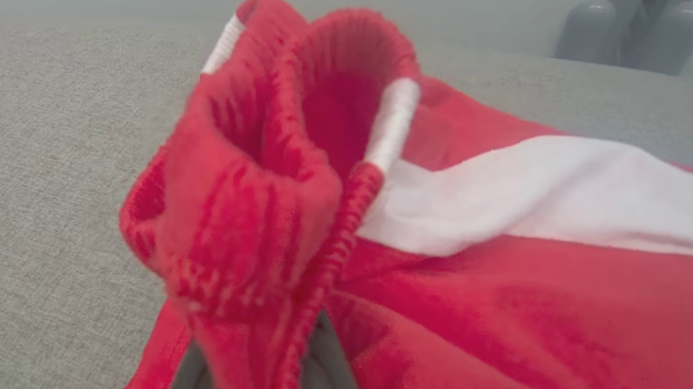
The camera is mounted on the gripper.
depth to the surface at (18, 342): 144 mm
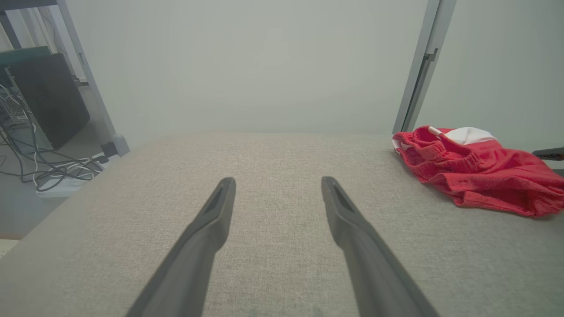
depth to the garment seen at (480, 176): 227 mm
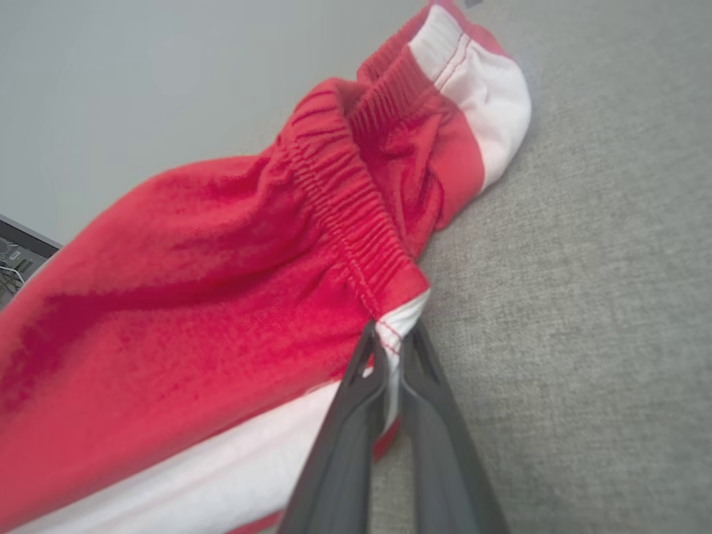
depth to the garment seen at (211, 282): 111 mm
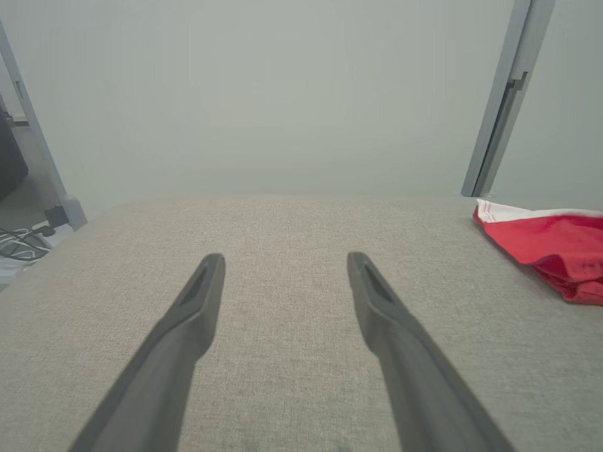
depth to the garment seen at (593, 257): 230 mm
